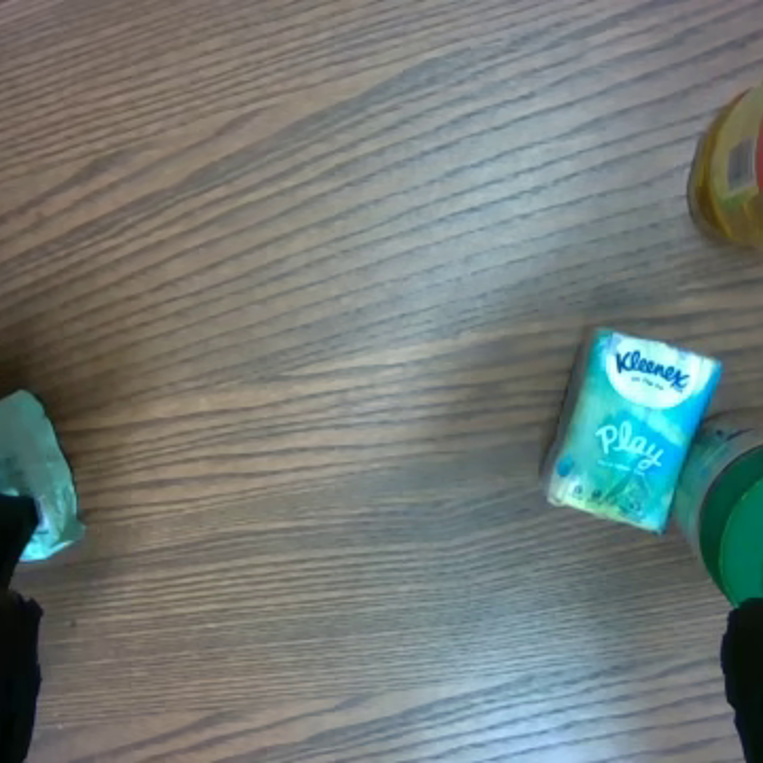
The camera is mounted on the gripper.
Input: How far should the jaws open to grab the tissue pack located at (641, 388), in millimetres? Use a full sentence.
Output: The tissue pack located at (641, 388) measures 49 millimetres across.
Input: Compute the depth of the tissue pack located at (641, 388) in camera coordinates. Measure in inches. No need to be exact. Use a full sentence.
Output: The tissue pack located at (641, 388) sits 10 inches from the camera.
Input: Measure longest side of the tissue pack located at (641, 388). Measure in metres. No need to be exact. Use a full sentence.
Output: The length of the tissue pack located at (641, 388) is about 0.07 metres.
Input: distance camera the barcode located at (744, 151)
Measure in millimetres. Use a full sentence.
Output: Seen from the camera, the barcode located at (744, 151) lies at a depth of 220 millimetres.
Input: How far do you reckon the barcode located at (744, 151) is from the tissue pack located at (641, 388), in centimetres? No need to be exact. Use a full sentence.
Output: The distance separating the barcode located at (744, 151) and the tissue pack located at (641, 388) is roughly 9 centimetres.
